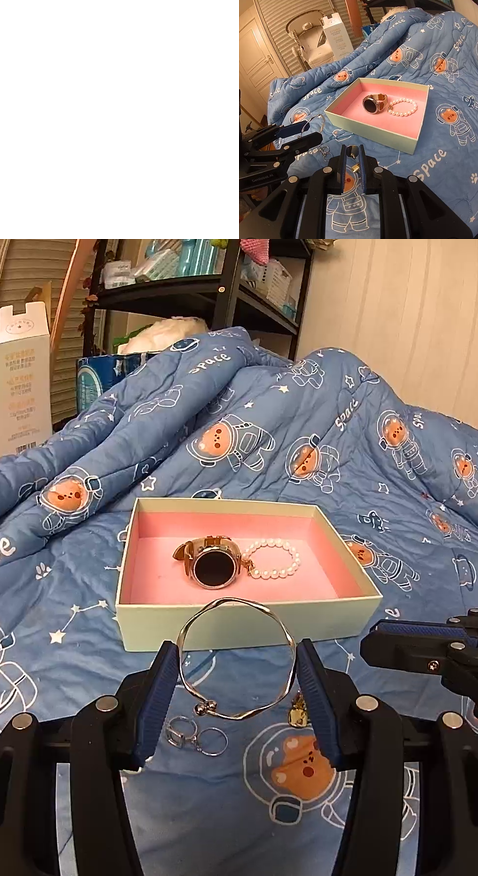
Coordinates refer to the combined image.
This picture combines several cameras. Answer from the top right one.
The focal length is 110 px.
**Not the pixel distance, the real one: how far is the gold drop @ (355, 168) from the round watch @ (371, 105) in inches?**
5.5 inches

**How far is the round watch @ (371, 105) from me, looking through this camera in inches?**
10.1 inches

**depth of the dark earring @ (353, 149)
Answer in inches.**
4.7 inches

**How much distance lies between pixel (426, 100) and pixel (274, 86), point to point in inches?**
19.0 inches

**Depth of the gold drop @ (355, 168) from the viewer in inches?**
7.4 inches

